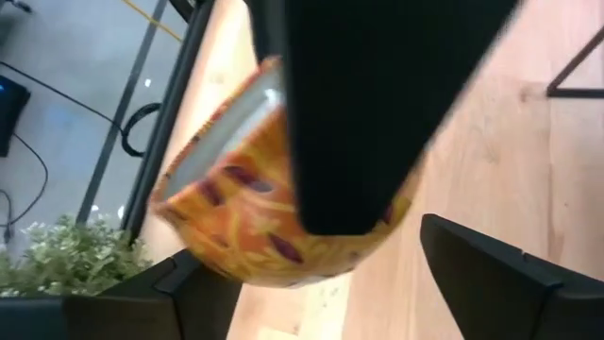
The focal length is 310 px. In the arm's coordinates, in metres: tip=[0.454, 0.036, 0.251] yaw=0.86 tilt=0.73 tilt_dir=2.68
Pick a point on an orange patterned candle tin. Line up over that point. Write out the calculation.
Orange patterned candle tin: pixel (223, 194)
Where the gripper would land: (332, 226)
Error right in the picture ≈ -0.012 m
Error up in the picture ≈ -0.004 m
Picture right, in the arm's axes = (cos(yaw), sin(yaw)) = (cos(0.86), sin(0.86)) = (0.652, 0.758)
Picture up, in the arm's axes = (-sin(yaw), cos(yaw)) = (-0.758, 0.652)
Move = error right × picture right + error up × picture up = -0.012 × (0.652, 0.758) + (-0.004) × (-0.758, 0.652) = (-0.005, -0.012) m
New position = tip + move = (0.454, 0.036) + (-0.005, -0.012) = (0.449, 0.024) m
Length of the move = √((-0.005)² + (-0.012)²) = 0.013 m
Lined up to begin with (within 0.02 m)? 0.013 < 0.02, so yes
